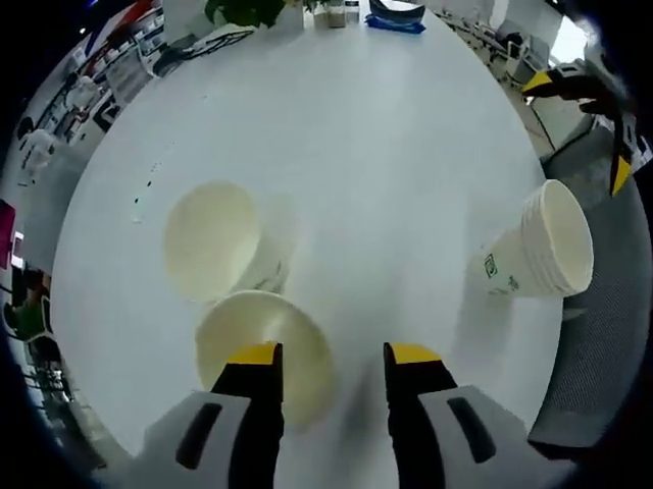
**Question:** Which is further off, the point at x=395, y=334 or the point at x=201, y=188? Format: JSON
**Answer:** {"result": "point at x=395, y=334"}

**Question:** How distant is the point at x=158, y=292 from the round white table at x=388, y=153, in centimeters? Roughly is fine. Format: JSON
**Answer:** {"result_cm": 30}

**Question:** Is it the point at x=417, y=263 or the round white table at x=388, y=153 that's closer to the camera? Format: JSON
**Answer:** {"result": "point at x=417, y=263"}

**Question:** Judging by depth only, is the point at x=456, y=250 nearer to the viewer than the point at x=231, y=138? Format: JSON
**Answer:** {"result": true}

